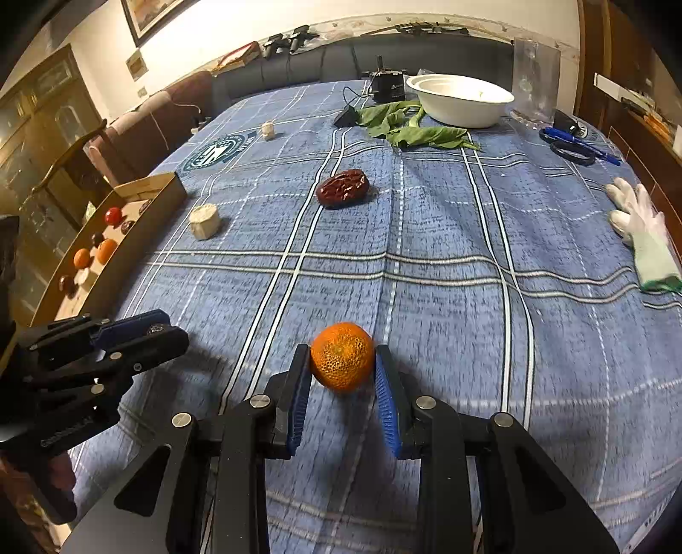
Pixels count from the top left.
Query: What is the depth value of the surface at (223, 108)?
a. 122.3 centimeters
b. 82.8 centimeters
Result: a
Query: How far away does the surface at (287, 254) sit from the point where this was shot?
a. 3.9 centimeters
b. 11.2 centimeters
c. 19.0 centimeters
d. 6.6 centimeters
Result: c
Query: Work out how far the surface at (330, 141) is from the camera's viewpoint.
a. 7.5 centimeters
b. 28.6 centimeters
c. 3.8 centimeters
d. 14.6 centimeters
Result: b
